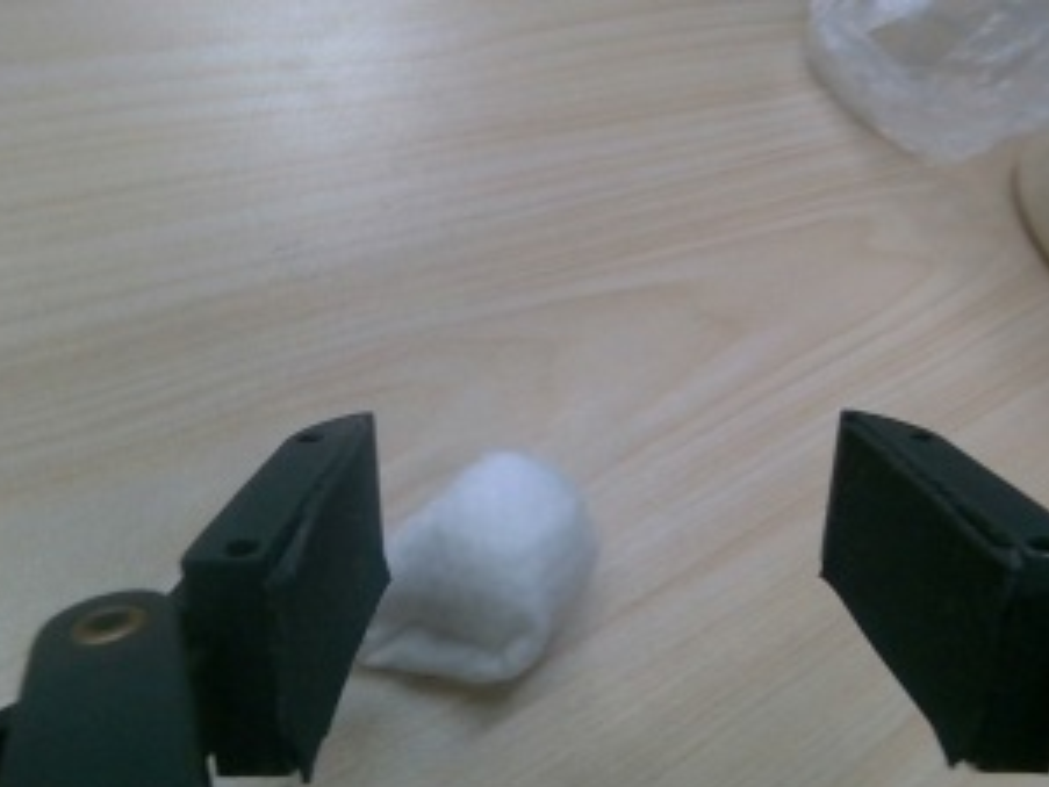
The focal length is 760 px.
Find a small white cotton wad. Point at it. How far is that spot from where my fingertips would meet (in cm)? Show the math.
Where the fingertips would meet: at (597, 468), depth ≈ 11.4 cm
Small white cotton wad: at (493, 562), depth ≈ 12.2 cm
Ahead = object depth - fingertip depth = 12.2 - 11.4 = 0.8 cm
Right of the fingertips ≈ -1.6 cm
Down from the fingertips ≈ 1.6 cm
Straight-line distance = √(ahead² + right² + down²) = √(0.8² + (-1.6)² + 1.6²) = 2.4 cm
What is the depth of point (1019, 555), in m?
0.069
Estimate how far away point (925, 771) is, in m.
0.149
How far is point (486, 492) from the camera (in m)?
0.128
